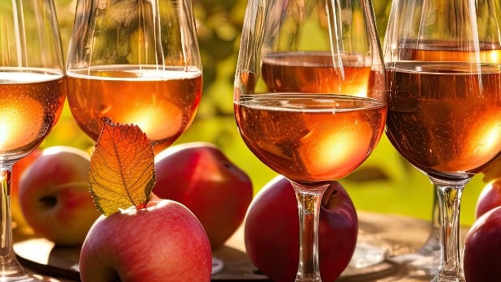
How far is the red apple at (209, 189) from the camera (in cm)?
220.9
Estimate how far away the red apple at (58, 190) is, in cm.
224.4
